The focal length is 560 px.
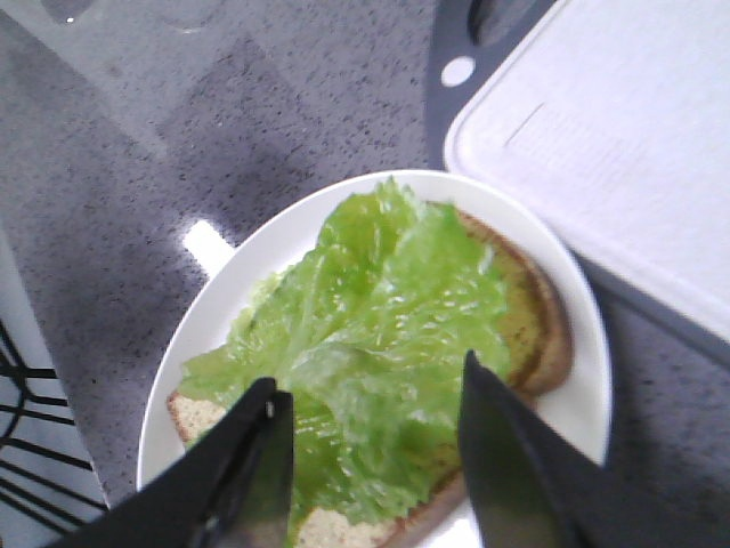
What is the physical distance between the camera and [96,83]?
470mm

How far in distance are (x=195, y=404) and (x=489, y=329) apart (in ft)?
0.416

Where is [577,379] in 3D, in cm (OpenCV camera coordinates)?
(6.5, 3.6, 17.0)

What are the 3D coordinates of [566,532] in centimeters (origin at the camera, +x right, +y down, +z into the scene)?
(2.2, 3.0, 6.2)

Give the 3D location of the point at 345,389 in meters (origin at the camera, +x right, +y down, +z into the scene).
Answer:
(-0.005, 0.039, 0.171)

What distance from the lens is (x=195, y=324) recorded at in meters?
0.254

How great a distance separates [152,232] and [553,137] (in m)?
0.231

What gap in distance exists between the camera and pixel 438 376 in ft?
0.535

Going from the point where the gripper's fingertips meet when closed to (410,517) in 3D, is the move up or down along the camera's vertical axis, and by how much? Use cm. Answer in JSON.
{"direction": "down", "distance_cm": 4.4}

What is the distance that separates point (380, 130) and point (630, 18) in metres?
0.116

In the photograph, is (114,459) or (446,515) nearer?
(446,515)

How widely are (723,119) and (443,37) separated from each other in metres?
0.130

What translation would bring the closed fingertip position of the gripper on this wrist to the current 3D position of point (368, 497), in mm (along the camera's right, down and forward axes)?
(-1, 36, 45)

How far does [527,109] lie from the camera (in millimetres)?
236

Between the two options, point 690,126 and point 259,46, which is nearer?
point 690,126

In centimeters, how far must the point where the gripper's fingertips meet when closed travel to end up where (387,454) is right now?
4.9

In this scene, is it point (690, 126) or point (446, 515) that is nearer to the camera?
point (446, 515)

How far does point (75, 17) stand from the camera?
570 millimetres

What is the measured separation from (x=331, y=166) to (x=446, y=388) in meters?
0.156

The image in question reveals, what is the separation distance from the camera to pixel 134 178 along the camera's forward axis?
1.221 ft

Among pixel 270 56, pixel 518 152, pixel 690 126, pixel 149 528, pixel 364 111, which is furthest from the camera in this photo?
pixel 270 56

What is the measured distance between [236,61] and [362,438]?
0.296m

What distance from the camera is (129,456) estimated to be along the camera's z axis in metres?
0.262

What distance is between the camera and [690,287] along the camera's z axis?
172mm

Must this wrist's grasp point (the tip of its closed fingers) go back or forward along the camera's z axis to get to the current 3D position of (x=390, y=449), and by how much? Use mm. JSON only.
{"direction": "forward", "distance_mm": 43}

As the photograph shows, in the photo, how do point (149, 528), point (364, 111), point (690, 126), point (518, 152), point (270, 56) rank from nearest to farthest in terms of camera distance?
1. point (149, 528)
2. point (690, 126)
3. point (518, 152)
4. point (364, 111)
5. point (270, 56)

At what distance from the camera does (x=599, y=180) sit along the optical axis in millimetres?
204
